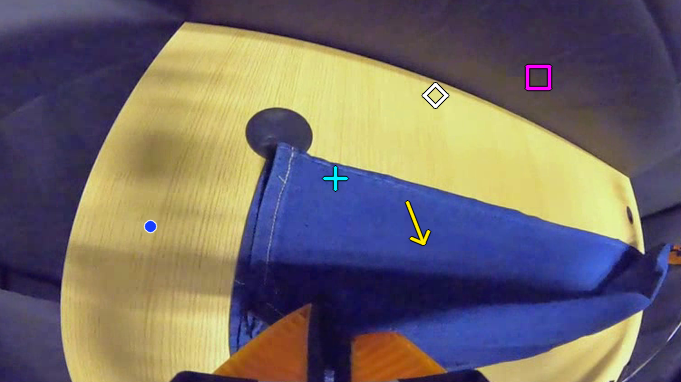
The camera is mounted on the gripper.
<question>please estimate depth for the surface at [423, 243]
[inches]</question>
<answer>~8.7 inches</answer>
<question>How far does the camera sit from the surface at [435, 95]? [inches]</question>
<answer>~11.7 inches</answer>
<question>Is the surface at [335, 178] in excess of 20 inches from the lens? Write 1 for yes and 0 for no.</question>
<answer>0</answer>
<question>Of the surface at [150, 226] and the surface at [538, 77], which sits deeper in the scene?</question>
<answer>the surface at [538, 77]</answer>
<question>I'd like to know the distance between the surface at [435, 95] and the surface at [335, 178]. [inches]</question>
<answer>~7.0 inches</answer>
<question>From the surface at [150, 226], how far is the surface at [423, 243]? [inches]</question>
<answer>~7.9 inches</answer>
